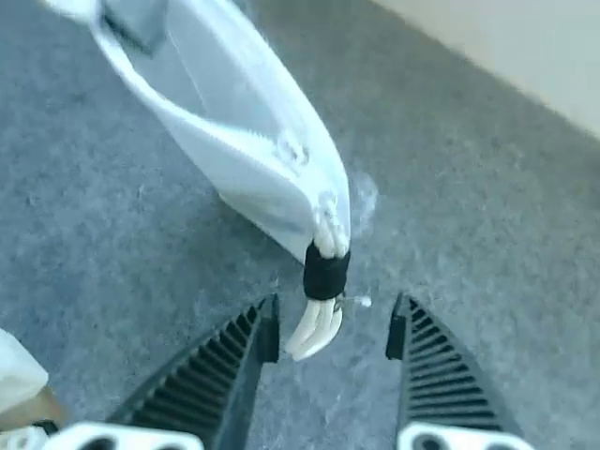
Q1. Camera distance of the spot at pixel (586, 154)? Tell me briefly.
A1. Close to 415 millimetres.

Q2. Camera distance of the spot at pixel (327, 83)? Tell me briefly.
A2. Close to 429 millimetres.

Q3. Camera distance of the spot at pixel (502, 33)? Tell me briefly.
A3. Close to 451 millimetres.

Q4. Camera distance of the spot at pixel (275, 37)? Tell me briefly.
A4. Close to 462 millimetres.

Q5. Camera distance of the spot at pixel (554, 380)? Tell me briefly.
A5. Close to 291 millimetres.

Q6. Camera distance of the spot at pixel (165, 185)? Tell me briefly.
A6. Close to 344 millimetres.

Q7. what is distance between the spot at pixel (586, 154) and the spot at pixel (554, 380)
Answer in a sentence.
A7. I get 238 millimetres.

Q8. Give me the depth of the spot at pixel (414, 434). Answer in a sentence.
A8. The camera is 77 millimetres from the spot at pixel (414, 434).

